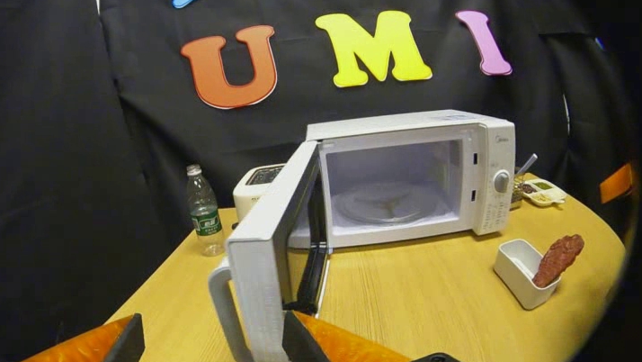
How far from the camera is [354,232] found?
52.2 cm

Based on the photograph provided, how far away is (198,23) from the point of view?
73.4 cm

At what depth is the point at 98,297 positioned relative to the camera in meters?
0.598

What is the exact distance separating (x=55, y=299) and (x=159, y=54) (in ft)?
3.011

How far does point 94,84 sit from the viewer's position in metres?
0.602

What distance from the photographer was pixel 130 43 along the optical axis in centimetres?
67.8

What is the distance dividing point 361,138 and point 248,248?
13.37 inches

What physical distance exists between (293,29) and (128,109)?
60.5cm

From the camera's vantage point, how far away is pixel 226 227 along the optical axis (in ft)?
2.238

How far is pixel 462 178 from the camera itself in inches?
19.61

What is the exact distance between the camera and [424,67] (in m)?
0.866

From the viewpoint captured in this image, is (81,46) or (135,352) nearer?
(135,352)

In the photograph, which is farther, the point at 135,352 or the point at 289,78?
the point at 289,78

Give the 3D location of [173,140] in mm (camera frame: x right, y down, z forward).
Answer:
(-445, -147, 792)

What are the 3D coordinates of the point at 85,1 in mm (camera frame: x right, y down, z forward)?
(-669, -706, 521)

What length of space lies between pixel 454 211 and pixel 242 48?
2.498ft

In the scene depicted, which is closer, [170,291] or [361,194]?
[170,291]

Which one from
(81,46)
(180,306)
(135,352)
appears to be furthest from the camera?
(81,46)

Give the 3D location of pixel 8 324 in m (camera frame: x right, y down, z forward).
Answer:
(-0.756, 0.449, 0.308)

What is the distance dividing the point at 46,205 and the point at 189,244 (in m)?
0.414

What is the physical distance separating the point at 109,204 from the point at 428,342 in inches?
33.68

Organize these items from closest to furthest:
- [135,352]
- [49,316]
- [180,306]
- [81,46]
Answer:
[135,352] → [180,306] → [49,316] → [81,46]

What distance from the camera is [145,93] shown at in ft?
2.386
